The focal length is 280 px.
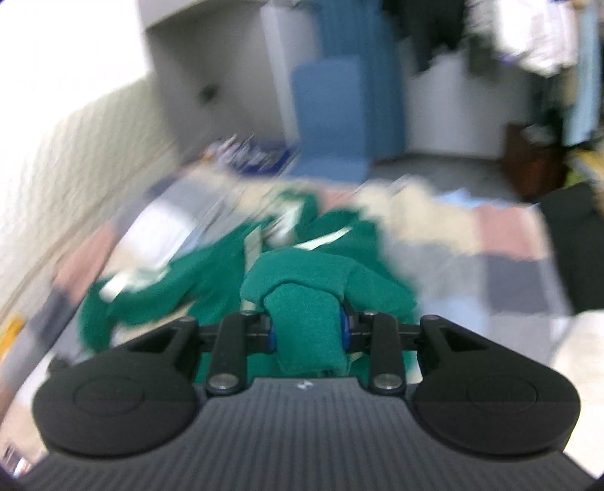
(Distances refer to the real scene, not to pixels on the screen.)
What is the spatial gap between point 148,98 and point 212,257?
1.038 m

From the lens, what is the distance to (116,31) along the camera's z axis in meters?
0.811

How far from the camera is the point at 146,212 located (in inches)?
31.54

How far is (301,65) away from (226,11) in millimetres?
566

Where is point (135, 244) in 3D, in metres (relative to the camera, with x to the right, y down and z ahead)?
(-0.521, 0.027, 0.740)

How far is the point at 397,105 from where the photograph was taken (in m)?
1.981

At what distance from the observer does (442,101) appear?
1899 mm

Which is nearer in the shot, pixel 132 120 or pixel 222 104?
pixel 132 120

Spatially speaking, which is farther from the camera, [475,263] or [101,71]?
[101,71]

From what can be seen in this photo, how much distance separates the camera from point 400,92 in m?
1.916

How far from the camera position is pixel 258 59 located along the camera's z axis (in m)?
1.314

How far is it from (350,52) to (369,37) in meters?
0.198

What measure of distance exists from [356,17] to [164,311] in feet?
7.229

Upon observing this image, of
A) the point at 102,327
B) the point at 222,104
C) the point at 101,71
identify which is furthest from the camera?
the point at 222,104

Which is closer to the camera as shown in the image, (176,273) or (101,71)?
(176,273)

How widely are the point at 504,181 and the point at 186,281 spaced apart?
2234 mm

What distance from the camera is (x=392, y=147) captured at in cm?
218.5

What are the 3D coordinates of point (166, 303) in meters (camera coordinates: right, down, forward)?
(-0.321, 0.154, 0.569)

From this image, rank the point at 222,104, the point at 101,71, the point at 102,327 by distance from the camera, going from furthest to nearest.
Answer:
the point at 222,104 > the point at 101,71 > the point at 102,327

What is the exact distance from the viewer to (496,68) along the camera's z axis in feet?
3.849

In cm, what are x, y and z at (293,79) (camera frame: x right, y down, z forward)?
(-7.3, -84.5, 135.1)

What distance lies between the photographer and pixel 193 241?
2.578 ft

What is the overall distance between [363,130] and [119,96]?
4.079 ft
